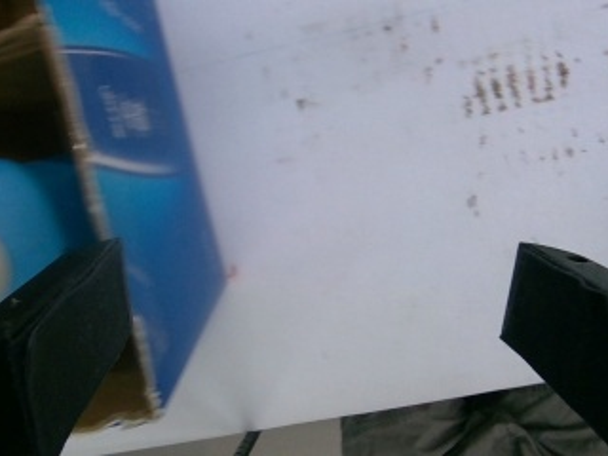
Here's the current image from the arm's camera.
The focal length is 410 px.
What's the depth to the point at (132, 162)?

0.179 m

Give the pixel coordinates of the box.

(156, 190)

